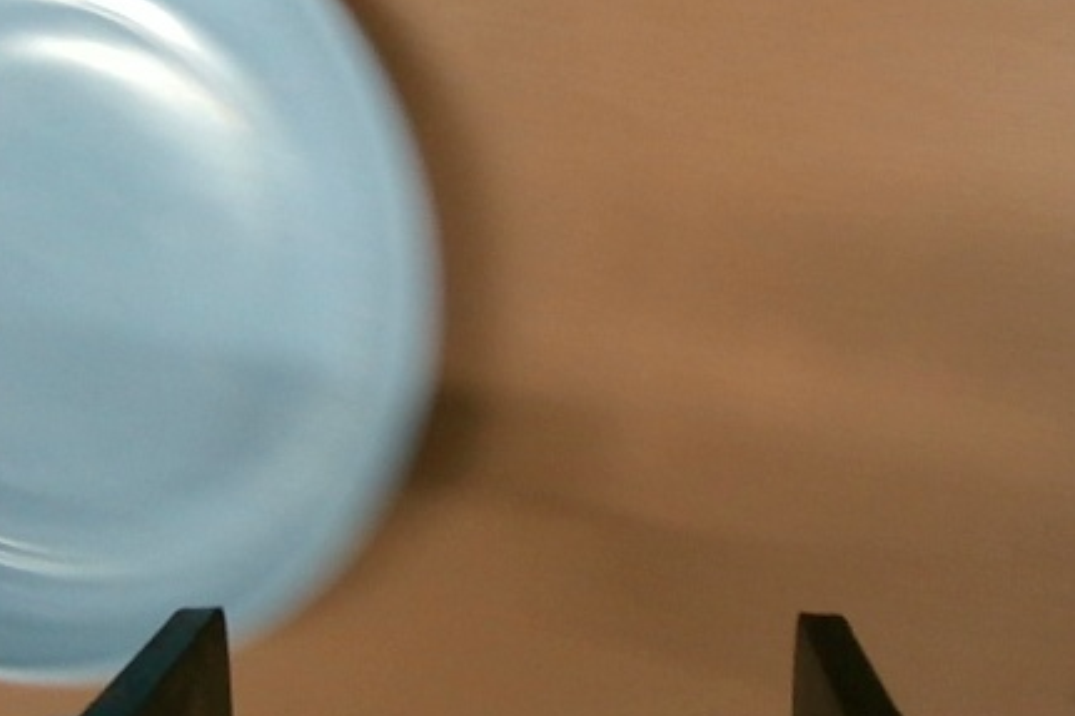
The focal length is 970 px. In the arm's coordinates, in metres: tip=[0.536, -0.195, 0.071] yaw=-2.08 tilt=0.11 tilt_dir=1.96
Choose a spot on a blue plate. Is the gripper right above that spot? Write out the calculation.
Blue plate: at (150, 253)
Going straight down, the gripper lands at: (551, 499)
Gap right in the picture ≈ -0.094 m
Gap up in the picture ≈ 0.064 m
Picture right, in the arm's axes = (cos(yaw), sin(yaw)) = (cos(-2.08), sin(-2.08)) = (-0.487, -0.873)
Picture up, in the arm's axes = (-sin(yaw), cos(yaw)) = (0.873, -0.487)
Move = gap right · picture right + gap up · picture up = -0.094 · (-0.487, -0.873) + 0.064 · (0.873, -0.487) = (0.102, 0.051) m
New position = tip + move = (0.536, -0.195) + (0.102, 0.051) = (0.638, -0.144) m
Length of the move = √(0.102² + 0.051²) = 0.114 m
Lined up (within 0.02 m)? 0.114 ≥ 0.02, so no
